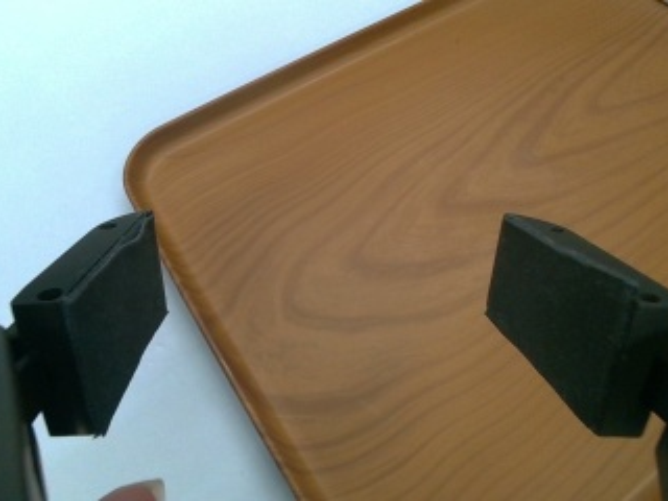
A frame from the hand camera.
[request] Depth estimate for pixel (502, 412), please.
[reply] Approx. 7.3 in
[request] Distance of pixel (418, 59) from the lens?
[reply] Approx. 11.1 in
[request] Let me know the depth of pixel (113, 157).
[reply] Approx. 9.7 in
